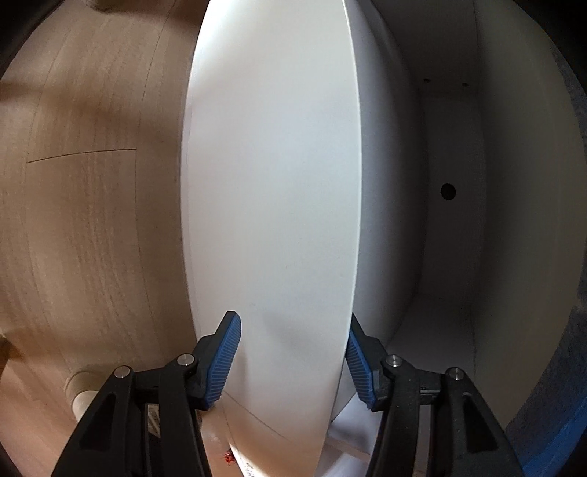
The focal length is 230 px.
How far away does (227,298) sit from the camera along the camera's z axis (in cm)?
15.2

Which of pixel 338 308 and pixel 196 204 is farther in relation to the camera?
pixel 196 204

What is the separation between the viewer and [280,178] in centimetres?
10.6

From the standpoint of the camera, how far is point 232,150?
4.89 inches

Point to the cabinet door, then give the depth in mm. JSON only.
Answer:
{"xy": [272, 184], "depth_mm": 110}

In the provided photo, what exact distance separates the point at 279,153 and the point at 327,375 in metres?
0.117

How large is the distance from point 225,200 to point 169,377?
107 mm

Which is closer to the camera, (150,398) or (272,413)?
(150,398)

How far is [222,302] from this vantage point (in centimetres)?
15.6

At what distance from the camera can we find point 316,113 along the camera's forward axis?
0.285ft

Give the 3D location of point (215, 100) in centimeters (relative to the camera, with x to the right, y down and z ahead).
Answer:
(-5.3, -11.1, 13.0)

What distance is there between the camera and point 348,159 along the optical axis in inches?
3.27

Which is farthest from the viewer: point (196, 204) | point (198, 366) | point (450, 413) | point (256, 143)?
point (196, 204)

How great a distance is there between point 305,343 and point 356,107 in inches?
4.51

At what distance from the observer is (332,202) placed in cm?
9.1

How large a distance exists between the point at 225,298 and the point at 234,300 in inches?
0.42

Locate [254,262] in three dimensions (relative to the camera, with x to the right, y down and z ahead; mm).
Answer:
(-20, 5, 127)

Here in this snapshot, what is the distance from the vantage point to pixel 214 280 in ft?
0.522
